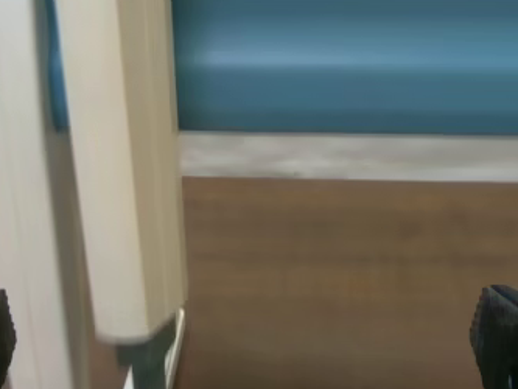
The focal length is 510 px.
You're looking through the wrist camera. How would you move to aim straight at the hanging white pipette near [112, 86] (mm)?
32 left, 27 up

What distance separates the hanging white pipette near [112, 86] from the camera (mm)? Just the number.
121

